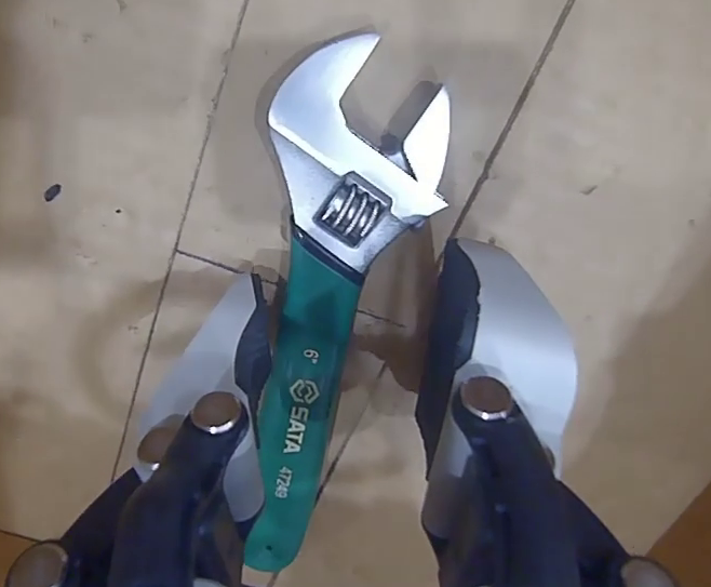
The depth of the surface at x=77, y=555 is 0.07 metres.
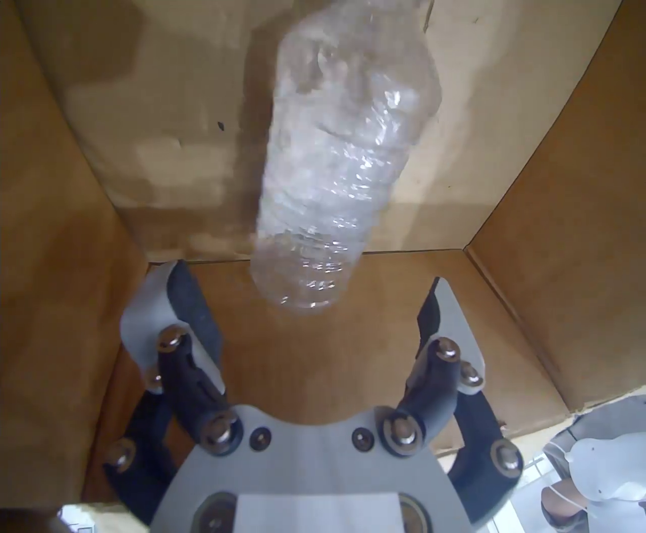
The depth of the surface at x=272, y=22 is 0.10 metres.
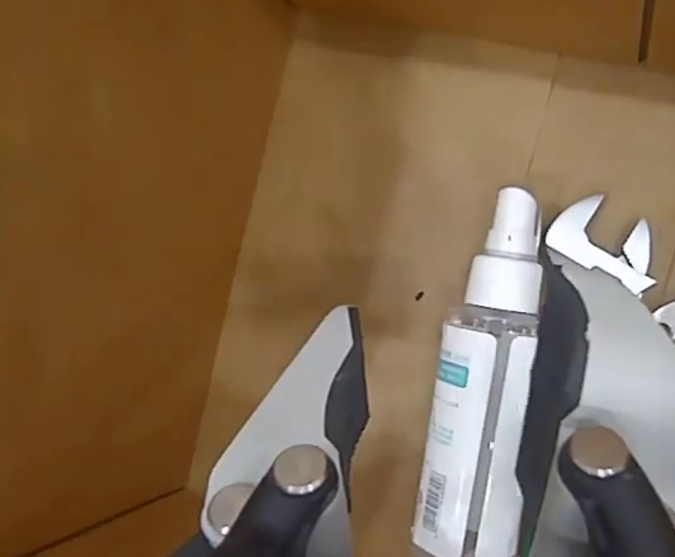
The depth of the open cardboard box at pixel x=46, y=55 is 0.18 metres.
